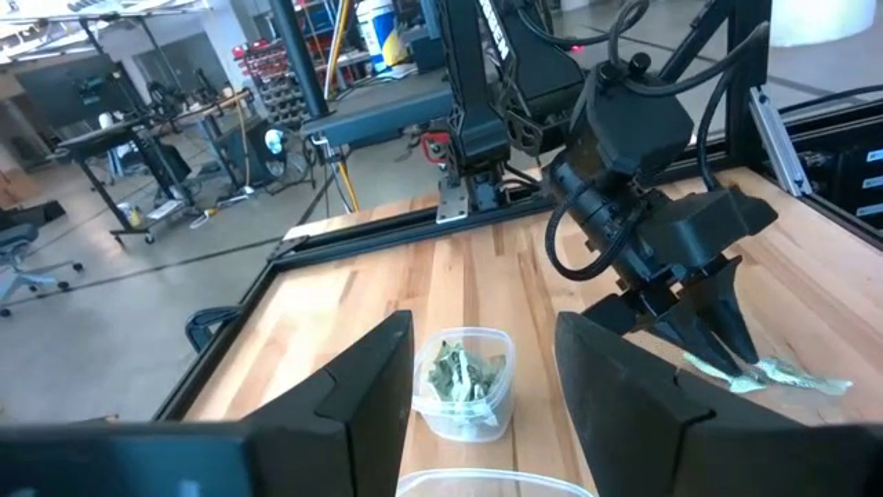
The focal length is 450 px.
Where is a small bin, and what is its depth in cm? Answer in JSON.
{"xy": [464, 421], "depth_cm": 33.1}
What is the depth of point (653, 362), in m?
0.08
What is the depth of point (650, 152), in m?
0.28
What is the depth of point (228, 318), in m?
0.60
